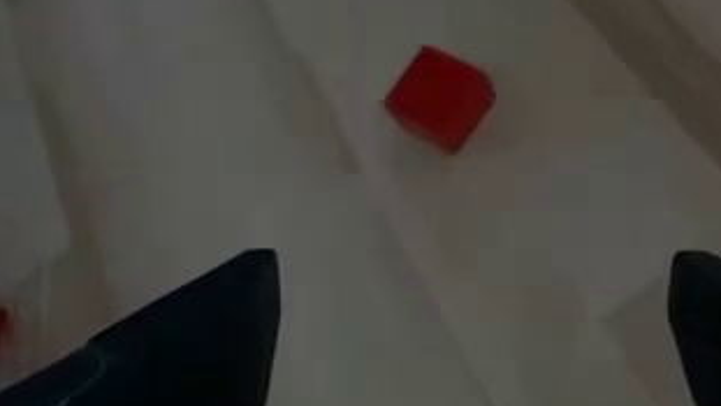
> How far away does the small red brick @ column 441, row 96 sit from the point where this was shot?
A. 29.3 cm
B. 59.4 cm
A
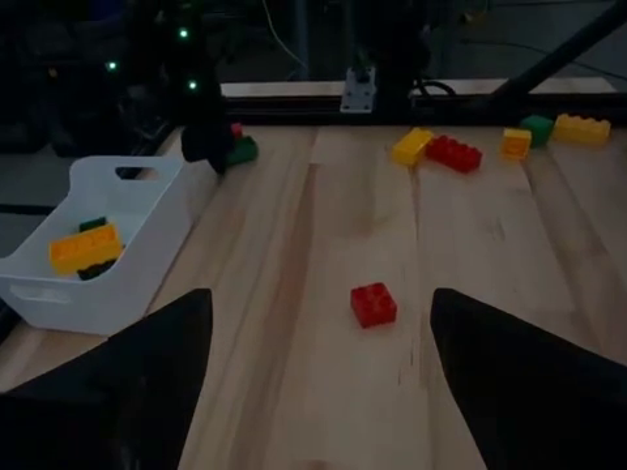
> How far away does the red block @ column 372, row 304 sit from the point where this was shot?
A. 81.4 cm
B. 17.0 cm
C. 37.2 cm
C
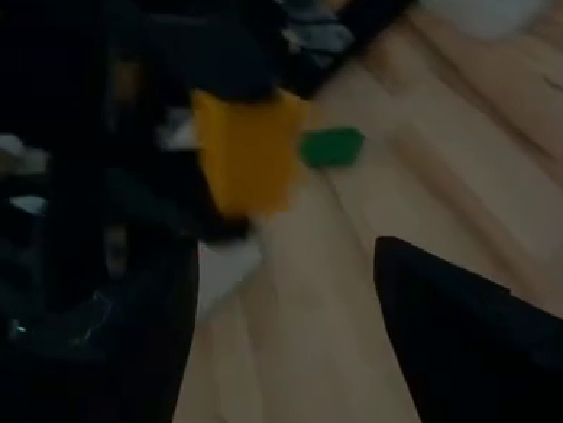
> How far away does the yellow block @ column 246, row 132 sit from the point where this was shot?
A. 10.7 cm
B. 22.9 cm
A
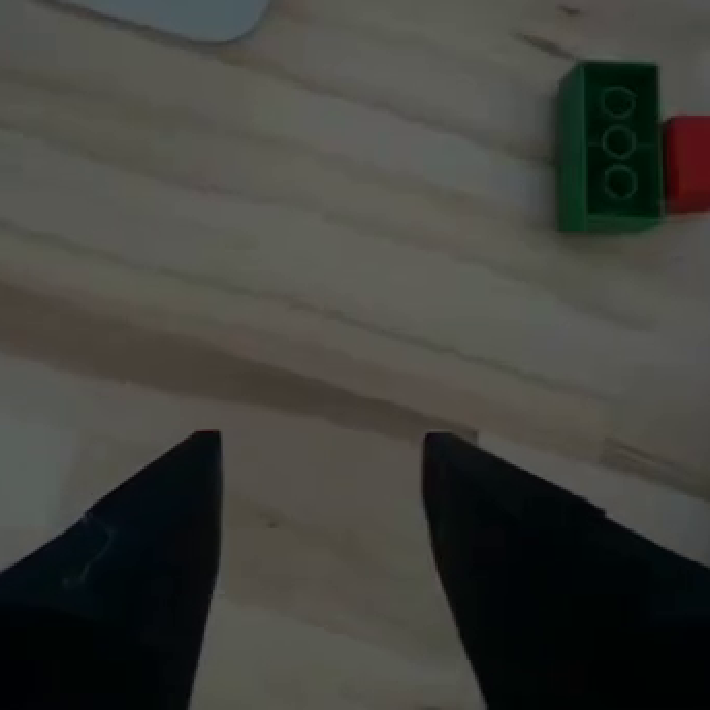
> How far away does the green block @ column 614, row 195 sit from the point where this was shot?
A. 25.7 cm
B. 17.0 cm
A
